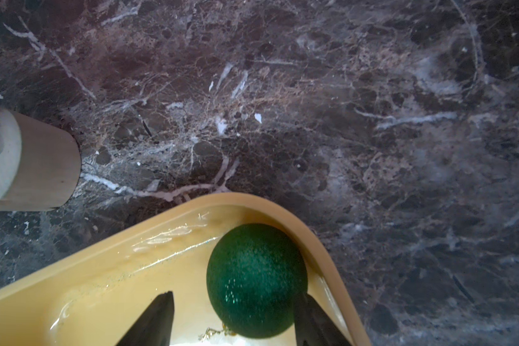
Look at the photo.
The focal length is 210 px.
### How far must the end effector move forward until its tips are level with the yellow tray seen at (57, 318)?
4.6 cm.

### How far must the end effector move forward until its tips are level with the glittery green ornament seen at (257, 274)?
1.1 cm.

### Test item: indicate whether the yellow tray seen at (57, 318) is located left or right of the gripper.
Left.

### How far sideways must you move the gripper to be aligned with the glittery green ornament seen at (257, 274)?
Right 1.1 cm.

